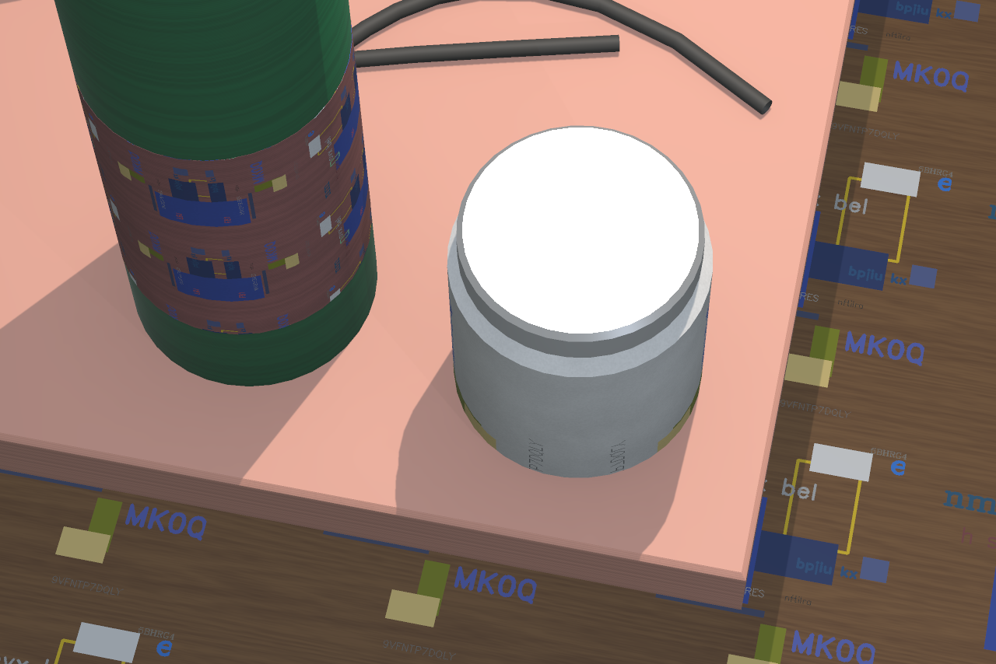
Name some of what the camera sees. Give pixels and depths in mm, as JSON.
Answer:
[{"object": "jar", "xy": [579, 301], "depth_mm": 926}]

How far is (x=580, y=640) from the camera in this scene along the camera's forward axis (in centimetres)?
172.2

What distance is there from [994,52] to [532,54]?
2.888ft

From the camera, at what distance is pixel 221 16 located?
825 millimetres

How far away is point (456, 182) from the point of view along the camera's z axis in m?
1.066

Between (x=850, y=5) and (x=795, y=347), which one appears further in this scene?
(x=795, y=347)

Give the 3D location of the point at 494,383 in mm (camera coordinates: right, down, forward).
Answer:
(-1, 17, 964)

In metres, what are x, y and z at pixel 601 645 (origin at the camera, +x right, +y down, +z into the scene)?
(0.061, 0.185, 1.720)

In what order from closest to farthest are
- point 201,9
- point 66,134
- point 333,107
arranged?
point 201,9
point 333,107
point 66,134

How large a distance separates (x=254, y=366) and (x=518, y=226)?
12.8cm

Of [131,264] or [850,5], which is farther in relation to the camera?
[850,5]

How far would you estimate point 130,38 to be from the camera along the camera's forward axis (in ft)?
2.743

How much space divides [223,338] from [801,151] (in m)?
0.228

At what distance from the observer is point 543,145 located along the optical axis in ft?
3.126

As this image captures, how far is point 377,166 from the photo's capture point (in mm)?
1070

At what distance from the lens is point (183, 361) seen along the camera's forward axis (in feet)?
3.368

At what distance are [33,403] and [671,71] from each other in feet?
0.871

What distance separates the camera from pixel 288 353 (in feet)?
3.320
